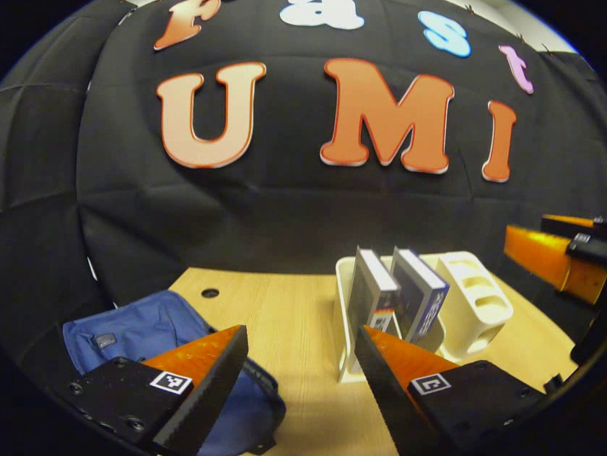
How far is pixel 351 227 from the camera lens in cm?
64.0

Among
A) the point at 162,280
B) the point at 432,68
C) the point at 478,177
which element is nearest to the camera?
the point at 432,68

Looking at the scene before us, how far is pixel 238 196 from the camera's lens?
1.994 feet

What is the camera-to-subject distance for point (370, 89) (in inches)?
17.72

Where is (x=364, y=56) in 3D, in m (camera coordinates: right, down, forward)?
(0.156, -0.490, 0.413)

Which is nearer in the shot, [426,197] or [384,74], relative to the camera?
[384,74]

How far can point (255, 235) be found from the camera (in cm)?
67.9

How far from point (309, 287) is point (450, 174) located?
562mm

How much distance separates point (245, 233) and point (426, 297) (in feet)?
1.755

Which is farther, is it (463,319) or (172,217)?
(172,217)

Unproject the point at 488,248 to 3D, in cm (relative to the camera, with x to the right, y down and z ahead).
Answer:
(68.9, 9.2, 65.7)

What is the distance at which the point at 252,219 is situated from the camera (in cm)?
64.8

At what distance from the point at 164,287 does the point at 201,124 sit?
680mm

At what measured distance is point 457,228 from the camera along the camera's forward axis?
2.052 feet

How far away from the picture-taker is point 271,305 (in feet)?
1.954

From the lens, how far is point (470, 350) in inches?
12.10

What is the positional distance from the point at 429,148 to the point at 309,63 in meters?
0.393

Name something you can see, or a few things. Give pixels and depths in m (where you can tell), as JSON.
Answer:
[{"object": "bookshelf", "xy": [475, 303]}, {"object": "schoolbag", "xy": [142, 332], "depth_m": 0.319}, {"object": "tabletop", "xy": [301, 317], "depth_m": 0.548}]
